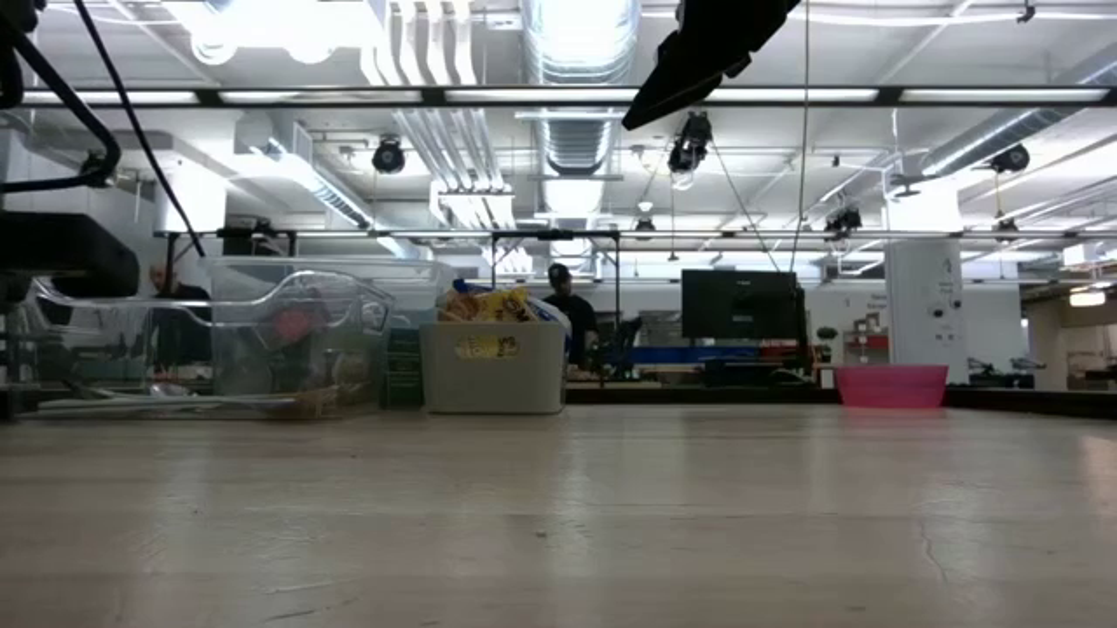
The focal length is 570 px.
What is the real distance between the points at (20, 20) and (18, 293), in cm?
15.8
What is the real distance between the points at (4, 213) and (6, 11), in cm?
8.3
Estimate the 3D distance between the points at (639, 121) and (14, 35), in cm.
39.3
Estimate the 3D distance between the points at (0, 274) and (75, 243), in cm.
5.8
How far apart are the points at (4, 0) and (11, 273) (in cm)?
11.9
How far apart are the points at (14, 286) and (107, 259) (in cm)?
10.2
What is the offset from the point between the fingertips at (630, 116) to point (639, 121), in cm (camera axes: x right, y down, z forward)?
1.2, -0.9, 3.8
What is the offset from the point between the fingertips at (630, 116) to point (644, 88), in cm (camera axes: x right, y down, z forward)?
0.4, -0.4, -4.6
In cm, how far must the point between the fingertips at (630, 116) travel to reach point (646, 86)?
4.8
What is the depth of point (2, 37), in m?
0.242
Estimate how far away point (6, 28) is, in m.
0.237
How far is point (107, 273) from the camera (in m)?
0.268
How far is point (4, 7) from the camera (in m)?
0.225
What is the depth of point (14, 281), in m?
0.314
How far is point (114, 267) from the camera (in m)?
0.275
